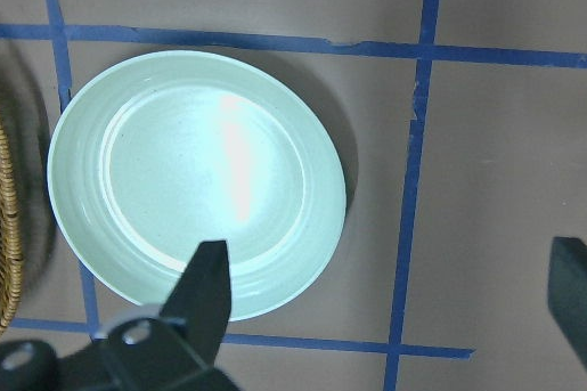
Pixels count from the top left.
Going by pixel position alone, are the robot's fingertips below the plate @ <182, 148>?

Yes.

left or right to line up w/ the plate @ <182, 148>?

Left.

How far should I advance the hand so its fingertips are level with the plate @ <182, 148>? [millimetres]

Approximately 199 millimetres.

